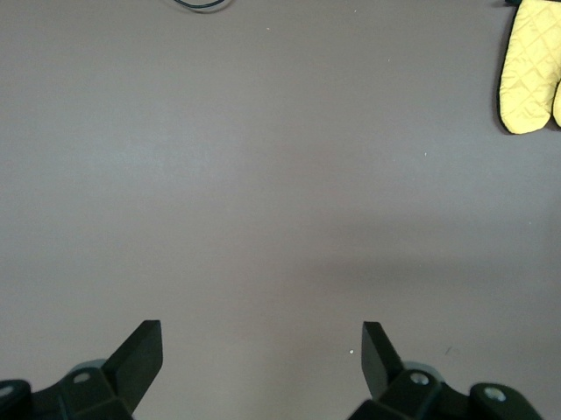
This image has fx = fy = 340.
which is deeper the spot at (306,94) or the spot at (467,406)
Depth comparison of the spot at (306,94) and the spot at (467,406): the farther is the spot at (306,94).
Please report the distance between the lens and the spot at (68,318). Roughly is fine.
The distance from the camera to the spot at (68,318) is 62 centimetres.
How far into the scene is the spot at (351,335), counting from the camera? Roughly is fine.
The photo places the spot at (351,335) at a depth of 64 centimetres.
